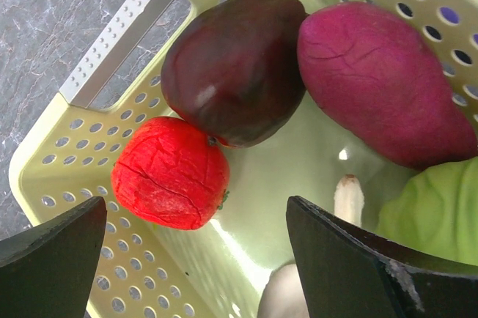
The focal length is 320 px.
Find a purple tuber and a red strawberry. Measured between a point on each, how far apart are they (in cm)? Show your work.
Purple tuber: at (385, 78), depth ≈ 12.0 cm
Red strawberry: at (171, 174), depth ≈ 16.8 cm
Difference across the image ≈ 9.4 cm
Depth difference = 16.8 − 12.0 = 4.8 cm
Total distance = √(difference across the image² + depth difference²) = √(9.4² + 4.8²) = 10.6 cm
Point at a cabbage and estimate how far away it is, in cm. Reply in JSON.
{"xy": [454, 211], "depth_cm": 11.6}
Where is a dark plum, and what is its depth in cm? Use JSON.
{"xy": [234, 64], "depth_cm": 13.9}
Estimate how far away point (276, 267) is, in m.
0.207
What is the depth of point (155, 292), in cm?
19.5
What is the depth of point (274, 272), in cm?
20.1
